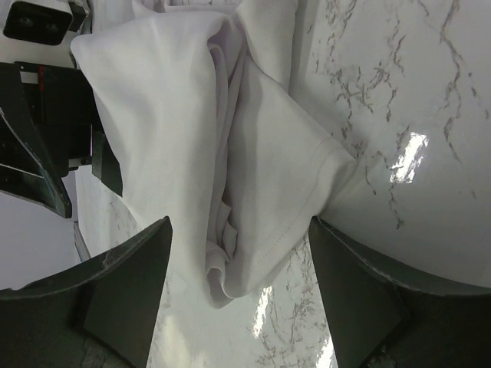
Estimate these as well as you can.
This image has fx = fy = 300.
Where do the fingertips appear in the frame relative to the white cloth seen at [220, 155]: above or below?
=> The fingertips appear below the white cloth seen at [220, 155] in the frame.
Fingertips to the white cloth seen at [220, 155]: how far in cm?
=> 4.7 cm in a straight line.
